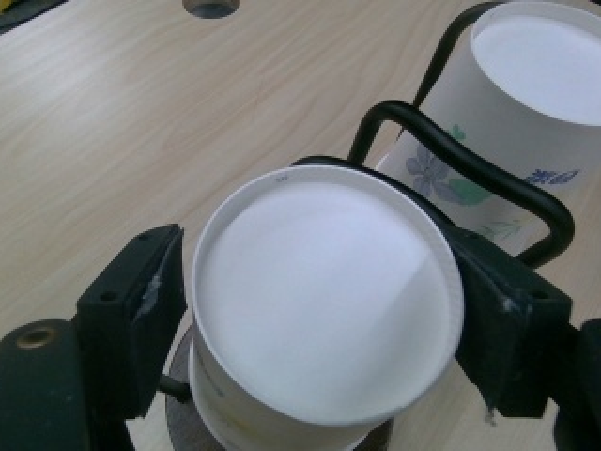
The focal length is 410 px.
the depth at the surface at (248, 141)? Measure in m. Approx. 0.274 m.
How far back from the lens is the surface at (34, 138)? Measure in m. Approx. 0.255 m.
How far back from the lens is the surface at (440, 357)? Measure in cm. Approx. 7.4 cm.
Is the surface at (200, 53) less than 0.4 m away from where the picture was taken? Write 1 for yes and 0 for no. 1
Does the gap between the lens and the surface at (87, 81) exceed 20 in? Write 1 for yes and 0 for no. 0
